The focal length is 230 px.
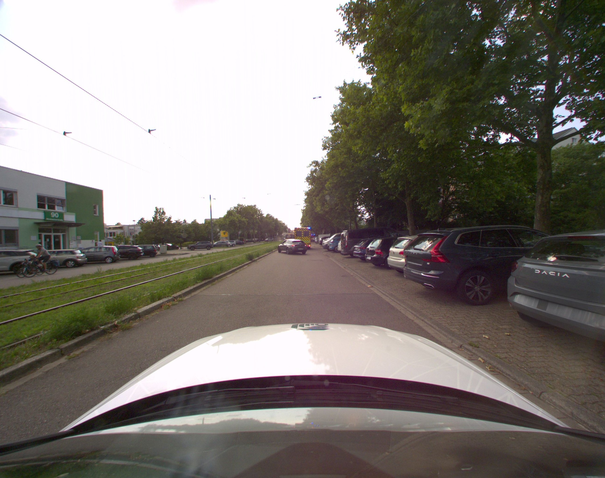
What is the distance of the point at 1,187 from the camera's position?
72.3 ft

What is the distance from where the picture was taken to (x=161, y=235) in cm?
4113

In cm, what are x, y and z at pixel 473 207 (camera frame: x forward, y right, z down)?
(2419, 1776, -321)

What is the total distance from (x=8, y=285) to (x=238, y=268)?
9.42 meters

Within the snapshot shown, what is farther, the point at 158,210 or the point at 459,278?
the point at 158,210

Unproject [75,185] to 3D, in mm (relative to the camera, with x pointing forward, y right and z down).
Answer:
(29364, -29943, -6713)

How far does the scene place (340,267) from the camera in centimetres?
1175

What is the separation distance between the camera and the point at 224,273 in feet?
30.5

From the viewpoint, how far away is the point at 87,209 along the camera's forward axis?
30867 millimetres

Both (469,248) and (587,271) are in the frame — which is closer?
(587,271)

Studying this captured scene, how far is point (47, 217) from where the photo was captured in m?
25.8

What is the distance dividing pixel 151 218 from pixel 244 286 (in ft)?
137

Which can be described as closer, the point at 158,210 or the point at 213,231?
the point at 158,210

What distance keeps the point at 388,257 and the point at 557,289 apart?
233 inches

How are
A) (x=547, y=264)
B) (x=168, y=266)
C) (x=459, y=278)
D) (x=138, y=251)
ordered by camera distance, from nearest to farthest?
(x=547, y=264) → (x=459, y=278) → (x=168, y=266) → (x=138, y=251)

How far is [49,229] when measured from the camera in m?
29.3

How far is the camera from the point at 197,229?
55.0m

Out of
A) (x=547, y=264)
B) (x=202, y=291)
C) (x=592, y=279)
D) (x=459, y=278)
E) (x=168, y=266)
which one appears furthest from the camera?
(x=168, y=266)

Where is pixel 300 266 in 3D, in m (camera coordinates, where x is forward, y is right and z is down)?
(12.33, -0.32, 1.54)

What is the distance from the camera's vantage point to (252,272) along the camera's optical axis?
10.4 m

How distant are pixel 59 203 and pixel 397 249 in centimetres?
4322

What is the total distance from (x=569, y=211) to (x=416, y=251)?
29530 millimetres

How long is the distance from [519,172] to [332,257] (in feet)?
43.5
